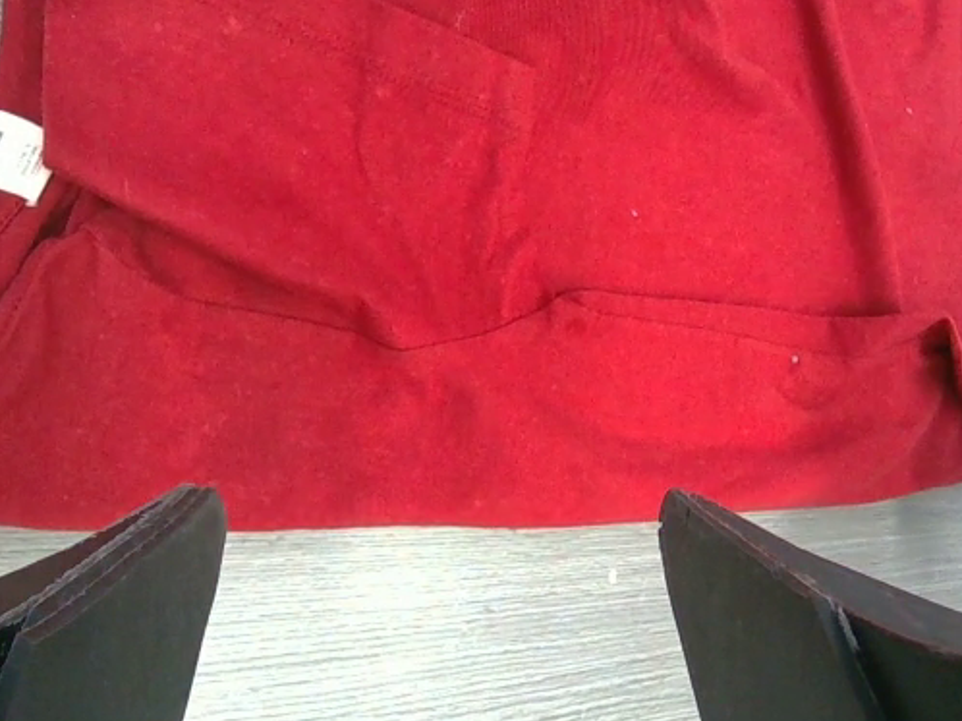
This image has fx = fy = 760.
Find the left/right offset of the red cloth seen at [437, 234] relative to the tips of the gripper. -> Left by 0.4cm
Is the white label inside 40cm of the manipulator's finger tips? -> Yes
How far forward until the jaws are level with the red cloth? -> 17.5cm
